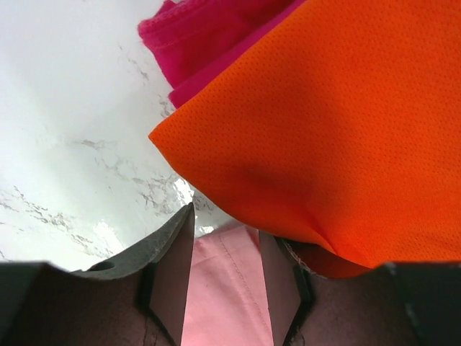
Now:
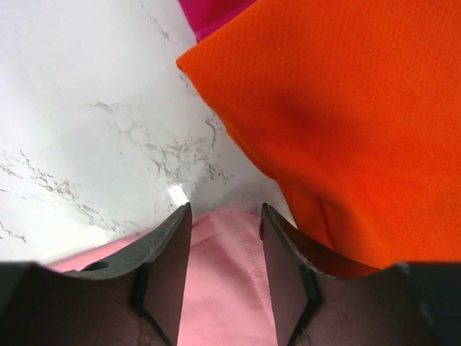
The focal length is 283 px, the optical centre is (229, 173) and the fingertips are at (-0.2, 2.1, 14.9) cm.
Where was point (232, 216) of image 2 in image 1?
[222, 240]
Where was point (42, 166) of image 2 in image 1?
[36, 200]
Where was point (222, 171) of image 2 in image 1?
[207, 203]
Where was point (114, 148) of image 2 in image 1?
[102, 183]
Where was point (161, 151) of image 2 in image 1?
[148, 185]
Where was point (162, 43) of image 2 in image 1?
[142, 83]
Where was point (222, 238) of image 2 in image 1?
[213, 262]
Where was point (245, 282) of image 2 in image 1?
[236, 302]
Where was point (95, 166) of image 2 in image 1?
[86, 200]
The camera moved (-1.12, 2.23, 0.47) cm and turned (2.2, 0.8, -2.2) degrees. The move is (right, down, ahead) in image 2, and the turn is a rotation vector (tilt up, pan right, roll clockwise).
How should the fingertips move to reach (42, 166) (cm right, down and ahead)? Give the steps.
Match in image 1: (36, 200)
Lens distortion: small
Without the rotation = (36, 200) rotated by (-2.2, -0.8, 2.2) degrees = (28, 204)
Shift in y = 204 - 166 = 38 px
Pixels from centre = 204 - 173 = 31 px
Depth = (focal length * move down - pixels from centre * move ahead) / shift = (283 * 2.23 - 31 * 0.47) / 38 = (631.09 - 14.57) / 38 = 616.52 / 38 = 16.2 cm
Right of the camera = (x - centre x) * depth / focal length = (42 - 229) * 16.2 / 283 = -10.7 cm
Down from the camera = (y - centre y) * depth / focal length = (166 - 173) * 16.2 / 283 = -0.4 cm
Offset = (right, down, depth) - fingertips = (-10.7, -0.4, 16.2) - (-0.2, 2.1, 14.9) = (-10.5, -2.5, 1.3) cm
Is that point where the fingertips would close? no
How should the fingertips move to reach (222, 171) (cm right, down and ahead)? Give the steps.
Match in image 1: (207, 203)
Lens distortion: small
Without the rotation = (207, 203) rotated by (-2.2, -0.8, 2.2) degrees = (202, 213)
Shift in y = 213 - 171 = 42 px
Pixels from centre = 213 - 173 = 40 px
Depth = (focal length * move down - pixels from centre * move ahead) / shift = (283 * 2.23 - 40 * 0.47) / 42 = (631.09 - 18.8) / 42 = 612.29 / 42 = 14.6 cm
Right of the camera = (x - centre x) * depth / focal length = (222 - 229) * 14.6 / 283 = -0.4 cm
Down from the camera = (y - centre y) * depth / focal length = (171 - 173) * 14.6 / 283 = -0.1 cm
Offset = (right, down, depth) - fingertips = (-0.4, -0.1, 14.6) - (-0.2, 2.1, 14.9) = (-0.2, -2.2, -0.3) cm
Is that point where the fingertips would close? maybe
